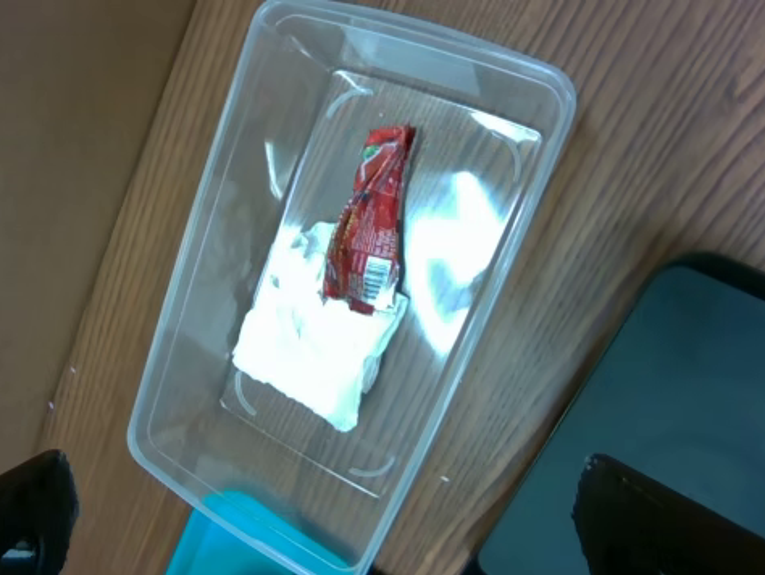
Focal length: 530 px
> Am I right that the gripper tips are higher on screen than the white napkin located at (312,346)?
No.
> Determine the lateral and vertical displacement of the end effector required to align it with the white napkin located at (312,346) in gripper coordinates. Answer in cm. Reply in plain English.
The gripper should go 1.0 centimetres to the left and 13.6 centimetres down.
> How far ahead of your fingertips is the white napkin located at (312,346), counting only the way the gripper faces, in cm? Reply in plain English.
27.6 centimetres or so.
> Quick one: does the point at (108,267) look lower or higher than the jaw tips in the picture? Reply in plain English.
The point at (108,267) is higher in the picture.
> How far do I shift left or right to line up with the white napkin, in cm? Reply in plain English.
About 1.0 centimetres to the left.
